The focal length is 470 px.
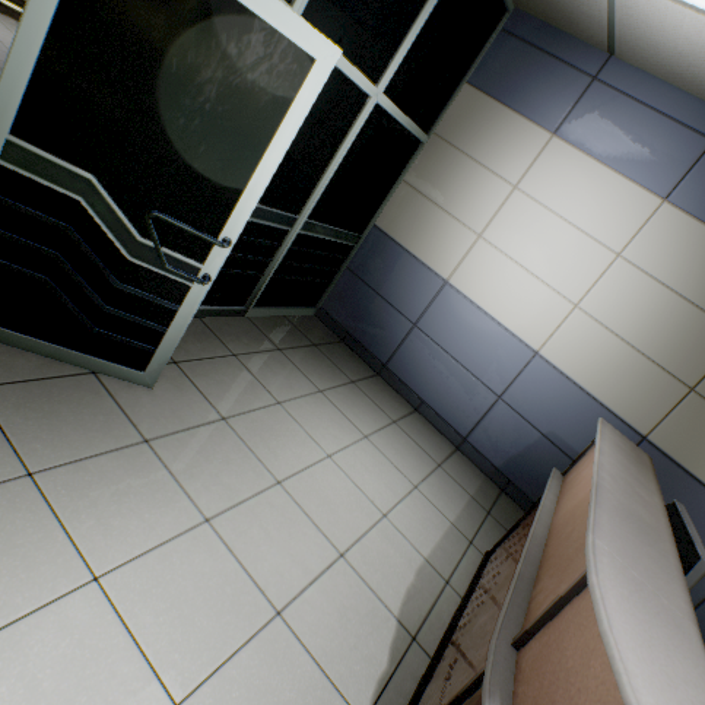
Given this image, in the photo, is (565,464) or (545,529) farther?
(565,464)

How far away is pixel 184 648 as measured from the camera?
5.80 feet

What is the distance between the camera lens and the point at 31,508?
186 cm

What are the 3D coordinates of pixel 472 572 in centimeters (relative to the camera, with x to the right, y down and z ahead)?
(75, 133, 294)

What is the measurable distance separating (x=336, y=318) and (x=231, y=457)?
2358mm

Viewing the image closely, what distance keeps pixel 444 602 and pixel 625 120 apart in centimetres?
357

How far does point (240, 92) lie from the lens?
195 centimetres

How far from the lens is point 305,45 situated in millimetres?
1888

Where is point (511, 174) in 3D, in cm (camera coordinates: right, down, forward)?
(135, -152, 374)

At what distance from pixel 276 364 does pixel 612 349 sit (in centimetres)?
260

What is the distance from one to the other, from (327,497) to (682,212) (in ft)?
10.4

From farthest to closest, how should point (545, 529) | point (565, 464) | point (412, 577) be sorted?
point (565, 464), point (412, 577), point (545, 529)

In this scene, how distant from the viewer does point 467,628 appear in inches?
86.6

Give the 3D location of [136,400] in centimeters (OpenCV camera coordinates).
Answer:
(-111, 23, 256)

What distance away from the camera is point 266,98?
1.98 meters

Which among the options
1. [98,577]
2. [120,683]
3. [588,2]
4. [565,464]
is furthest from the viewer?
[565,464]

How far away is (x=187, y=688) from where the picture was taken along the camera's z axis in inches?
66.2

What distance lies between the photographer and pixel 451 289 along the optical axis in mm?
4100

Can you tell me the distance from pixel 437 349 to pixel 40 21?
3.38m

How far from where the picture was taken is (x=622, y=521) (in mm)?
1551

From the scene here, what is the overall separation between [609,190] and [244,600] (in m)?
3.59

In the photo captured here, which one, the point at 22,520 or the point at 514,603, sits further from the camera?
the point at 22,520

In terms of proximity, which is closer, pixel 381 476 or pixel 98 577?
pixel 98 577
